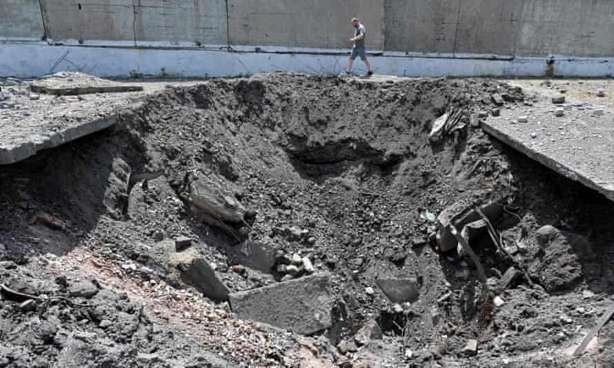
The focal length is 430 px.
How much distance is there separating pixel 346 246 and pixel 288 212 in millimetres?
1020

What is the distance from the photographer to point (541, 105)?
24.4 ft

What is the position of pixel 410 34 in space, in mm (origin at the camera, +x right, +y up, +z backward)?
(3111, 4475, -12992)

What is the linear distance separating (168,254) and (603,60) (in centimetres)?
1632

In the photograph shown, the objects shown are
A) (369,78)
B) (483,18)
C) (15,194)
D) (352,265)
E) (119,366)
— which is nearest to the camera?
(119,366)

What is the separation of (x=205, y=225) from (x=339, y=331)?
216 cm

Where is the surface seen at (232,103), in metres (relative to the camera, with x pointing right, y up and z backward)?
(-1.30, 1.42, -7.60)

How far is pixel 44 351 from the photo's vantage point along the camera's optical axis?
9.73ft

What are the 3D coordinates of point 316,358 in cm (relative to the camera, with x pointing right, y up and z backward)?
(10, -180, -445)

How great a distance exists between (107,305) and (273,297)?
191cm

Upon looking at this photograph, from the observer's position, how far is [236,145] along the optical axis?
6.98m

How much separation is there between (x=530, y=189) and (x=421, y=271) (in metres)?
1.81

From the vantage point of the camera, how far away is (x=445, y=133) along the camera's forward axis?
7184mm

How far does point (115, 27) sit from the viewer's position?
10828 millimetres

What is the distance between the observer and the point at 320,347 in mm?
4699

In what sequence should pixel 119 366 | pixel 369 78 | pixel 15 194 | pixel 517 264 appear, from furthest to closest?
pixel 369 78
pixel 517 264
pixel 15 194
pixel 119 366

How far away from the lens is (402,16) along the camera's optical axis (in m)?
12.8

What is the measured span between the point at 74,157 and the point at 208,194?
1.61 metres

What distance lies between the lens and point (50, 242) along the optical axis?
4.07m

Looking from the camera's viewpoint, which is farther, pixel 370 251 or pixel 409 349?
pixel 370 251

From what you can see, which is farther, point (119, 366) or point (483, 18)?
point (483, 18)

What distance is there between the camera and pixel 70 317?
3287mm

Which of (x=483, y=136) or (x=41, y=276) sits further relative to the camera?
(x=483, y=136)
